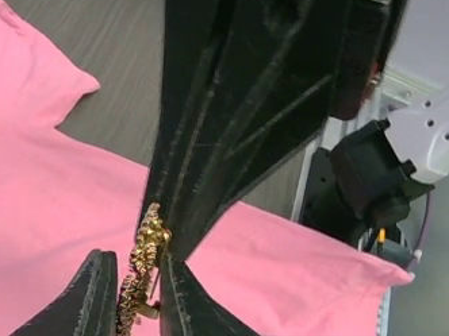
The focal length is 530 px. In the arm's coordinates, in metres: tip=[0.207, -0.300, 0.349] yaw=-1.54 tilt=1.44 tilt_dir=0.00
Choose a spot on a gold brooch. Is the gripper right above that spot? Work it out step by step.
Gold brooch: at (152, 239)
Spot straight below the gripper: (136, 263)
Gap right in the image ≈ 0.002 m
Gap up in the image ≈ 0.005 m
Image right, in the arm's axes = (cos(yaw), sin(yaw)) = (cos(-1.54), sin(-1.54)) = (0.031, -1.000)
Image up, in the arm's axes = (-sin(yaw), cos(yaw)) = (1.000, 0.031)
Move = gap right · image right + gap up · image up = 0.002 · (0.031, -1.000) + 0.005 · (1.000, 0.031) = (0.005, -0.002) m
Goal = tip + move = (0.207, -0.300) + (0.005, -0.002) = (0.212, -0.302) m
Length of the move = √(0.005² + (-0.002)²) = 0.005 m
Lined up (within 0.02 m)? 0.005 < 0.02, so yes
